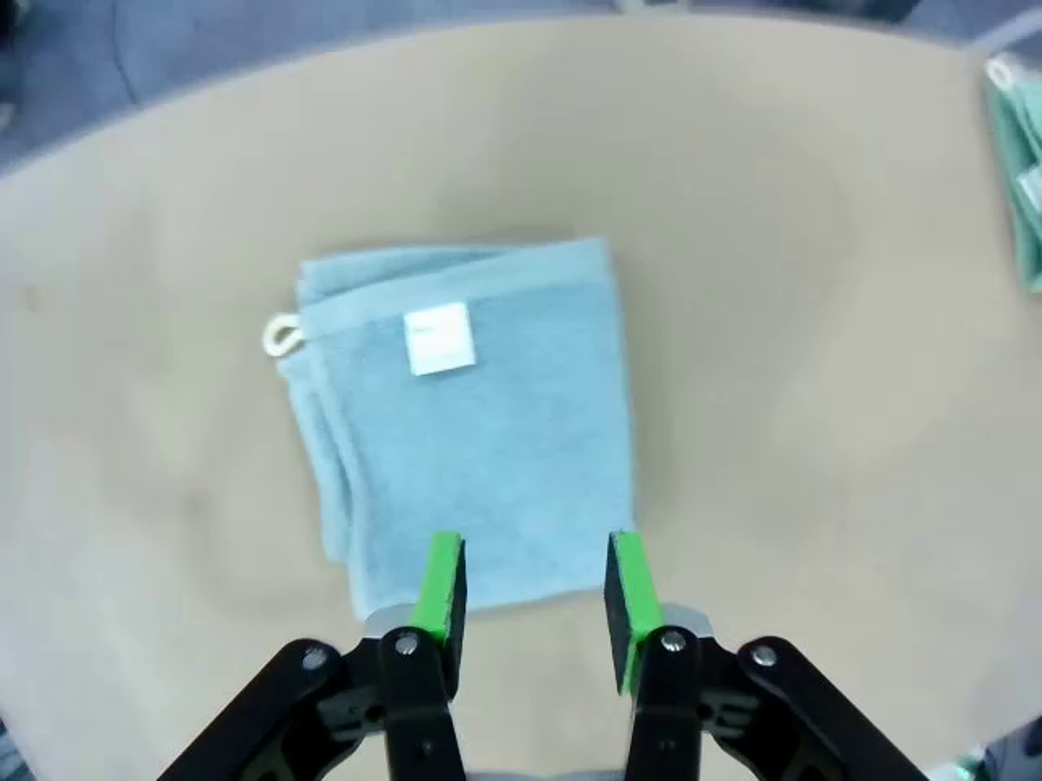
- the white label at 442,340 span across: 3.5 cm
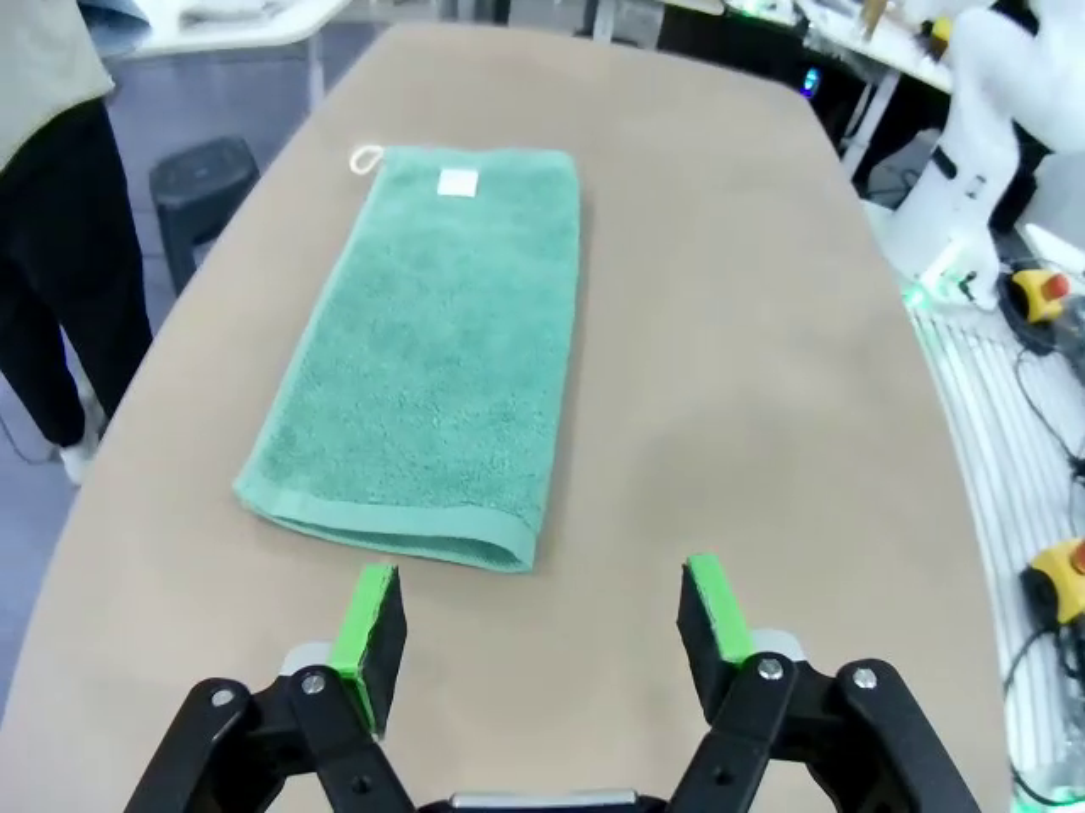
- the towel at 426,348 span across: 17.8 cm
